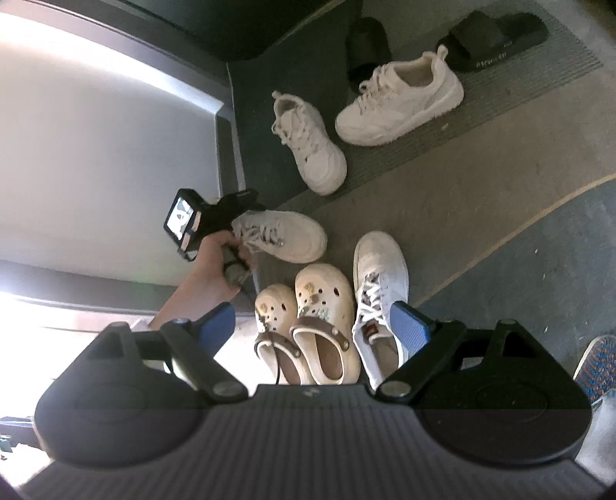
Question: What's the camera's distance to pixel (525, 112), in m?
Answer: Approximately 0.389 metres.

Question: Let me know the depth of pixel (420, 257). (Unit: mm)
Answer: 498 millimetres from the camera.

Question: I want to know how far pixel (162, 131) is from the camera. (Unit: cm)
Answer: I'd estimate 70.5 centimetres.

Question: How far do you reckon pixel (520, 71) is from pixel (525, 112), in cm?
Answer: The distance is about 10.4 centimetres.

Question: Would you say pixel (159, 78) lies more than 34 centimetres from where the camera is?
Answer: yep

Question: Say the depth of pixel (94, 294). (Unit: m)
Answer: 0.401 metres.

